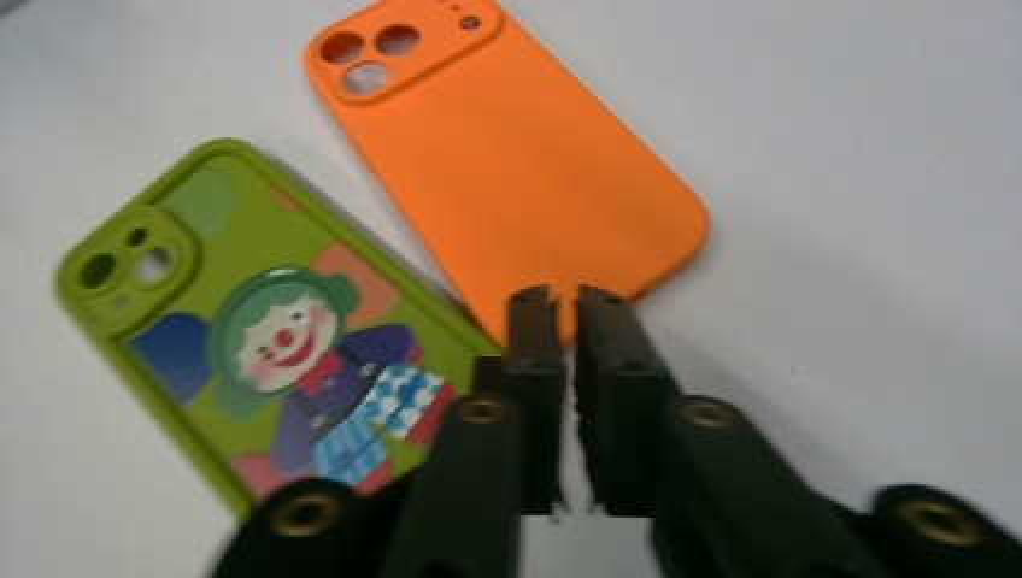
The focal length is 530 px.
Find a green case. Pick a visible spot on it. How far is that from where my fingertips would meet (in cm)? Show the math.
Where the fingertips would meet: at (551, 319), depth: about 11.2 cm
Green case: at (292, 355), depth: about 14.7 cm
Forward = object depth - fingertip depth = 14.7 - 11.2 = 3.5 cm
Right of the fingertips: about -7.0 cm
Down from the fingertips: about 1.2 cm
Straight-line distance = sqrt(forward^2 + right^2 + down^2) = sqrt(3.5^2 + (-7.0)^2 + 1.2^2) = 7.9 cm
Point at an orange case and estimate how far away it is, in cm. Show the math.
Location: (538, 196)
Edges: (407, 216), (587, 90)
Size in pixels = sqrt((587 - 407)^2 + (216 - 90)^2) = 220 px
True size: about 7.2 cm
Distance from the camera = focal length * true size / size in pixels = 530 * 7.2 / 220 = 17.3 cm
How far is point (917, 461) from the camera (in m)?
0.129
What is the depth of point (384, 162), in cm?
17.0
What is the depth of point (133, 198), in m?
0.176
